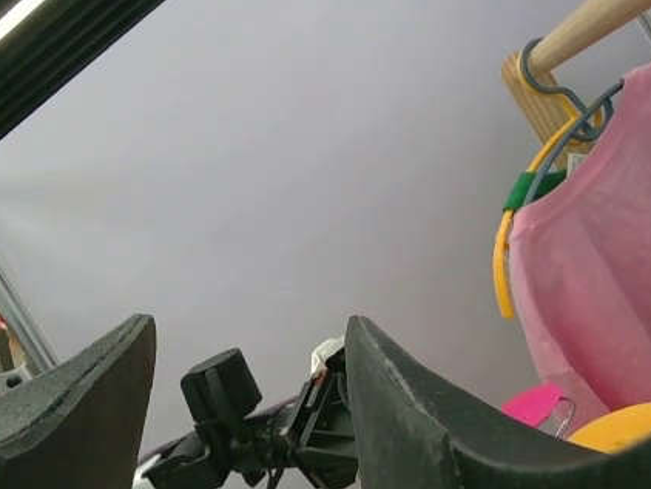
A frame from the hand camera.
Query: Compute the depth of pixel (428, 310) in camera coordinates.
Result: 873 mm.
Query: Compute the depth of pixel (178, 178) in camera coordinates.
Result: 903 mm.
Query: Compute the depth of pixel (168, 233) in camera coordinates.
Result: 919 mm.
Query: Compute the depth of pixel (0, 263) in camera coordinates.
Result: 978 mm.
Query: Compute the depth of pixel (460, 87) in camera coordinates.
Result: 820 mm.
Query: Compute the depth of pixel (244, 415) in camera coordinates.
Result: 598 mm.
